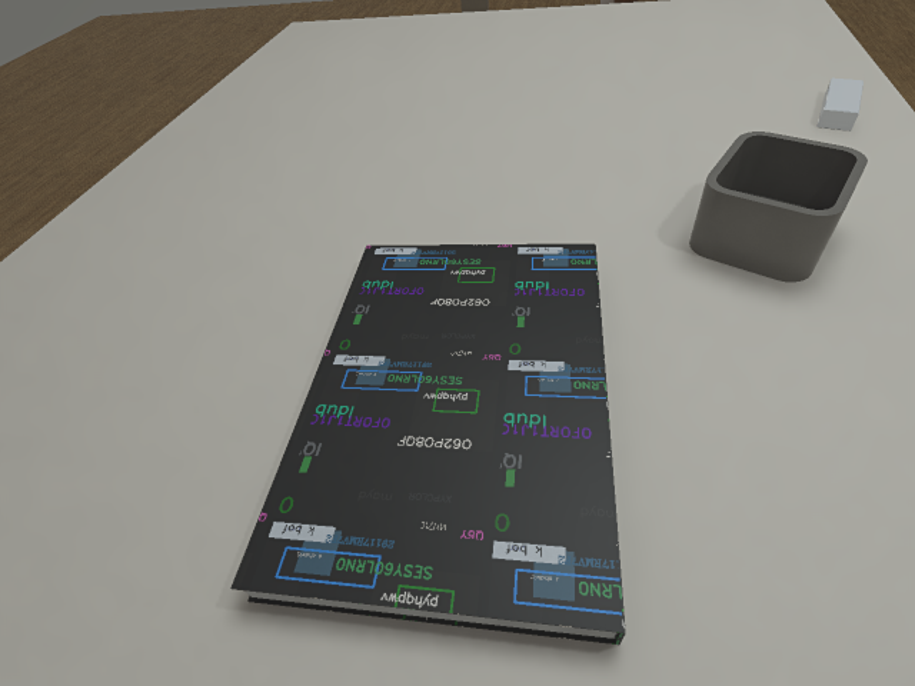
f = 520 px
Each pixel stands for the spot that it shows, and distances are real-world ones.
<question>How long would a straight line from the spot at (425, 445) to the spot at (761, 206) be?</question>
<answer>Approximately 10.1 inches</answer>
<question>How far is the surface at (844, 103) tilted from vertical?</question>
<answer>Approximately 89 deg</answer>
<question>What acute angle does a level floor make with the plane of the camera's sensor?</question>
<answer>Approximately 43 deg</answer>
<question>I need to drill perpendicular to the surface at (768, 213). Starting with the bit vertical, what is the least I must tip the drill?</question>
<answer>Approximately 89 deg</answer>
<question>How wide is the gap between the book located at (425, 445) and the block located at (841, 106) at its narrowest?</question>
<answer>Approximately 11.2 inches</answer>
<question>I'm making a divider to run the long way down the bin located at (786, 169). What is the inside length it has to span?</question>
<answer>Approximately 3.2 inches</answer>
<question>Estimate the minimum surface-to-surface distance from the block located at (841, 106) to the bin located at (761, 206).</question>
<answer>Approximately 5.3 inches</answer>
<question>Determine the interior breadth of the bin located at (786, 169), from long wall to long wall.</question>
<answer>Approximately 2.8 inches</answer>
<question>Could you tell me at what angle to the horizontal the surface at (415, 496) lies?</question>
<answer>Approximately 0 deg</answer>
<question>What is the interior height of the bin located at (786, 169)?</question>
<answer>Approximately 1.8 inches</answer>
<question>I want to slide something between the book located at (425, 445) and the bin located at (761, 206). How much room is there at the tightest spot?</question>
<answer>Approximately 2.9 inches</answer>
